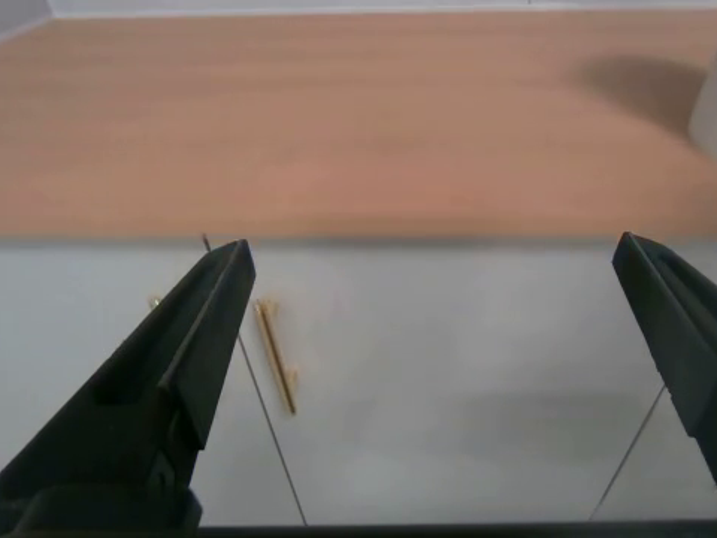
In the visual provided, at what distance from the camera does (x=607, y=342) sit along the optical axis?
41.1 centimetres

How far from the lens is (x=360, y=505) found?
27.15 inches

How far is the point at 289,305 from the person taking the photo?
0.401 meters

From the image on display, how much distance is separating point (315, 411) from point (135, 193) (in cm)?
28.0

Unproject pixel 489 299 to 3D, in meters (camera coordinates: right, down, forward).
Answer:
(0.105, 0.025, 0.381)

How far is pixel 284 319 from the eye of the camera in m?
0.414

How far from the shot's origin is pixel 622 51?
1.928 feet

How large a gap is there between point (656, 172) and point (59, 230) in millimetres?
435

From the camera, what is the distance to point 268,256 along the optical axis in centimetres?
36.3

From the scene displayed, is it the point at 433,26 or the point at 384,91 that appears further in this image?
the point at 433,26

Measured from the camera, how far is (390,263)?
0.362 meters

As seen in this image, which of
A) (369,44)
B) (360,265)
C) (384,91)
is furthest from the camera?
(369,44)

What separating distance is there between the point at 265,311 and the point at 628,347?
31.9 centimetres

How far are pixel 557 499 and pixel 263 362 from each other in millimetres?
471

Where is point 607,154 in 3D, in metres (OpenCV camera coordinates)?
(0.200, -0.092, 0.374)

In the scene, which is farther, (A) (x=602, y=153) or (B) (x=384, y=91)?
(B) (x=384, y=91)

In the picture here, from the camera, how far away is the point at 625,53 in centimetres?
58.2

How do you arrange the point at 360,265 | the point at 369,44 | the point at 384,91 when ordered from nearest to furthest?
the point at 360,265 → the point at 384,91 → the point at 369,44

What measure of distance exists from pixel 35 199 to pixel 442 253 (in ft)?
0.972

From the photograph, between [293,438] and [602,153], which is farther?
[293,438]

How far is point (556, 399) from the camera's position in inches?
18.75

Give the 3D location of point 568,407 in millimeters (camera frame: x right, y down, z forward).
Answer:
(217, 143, 484)

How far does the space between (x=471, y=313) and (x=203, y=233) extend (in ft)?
0.699
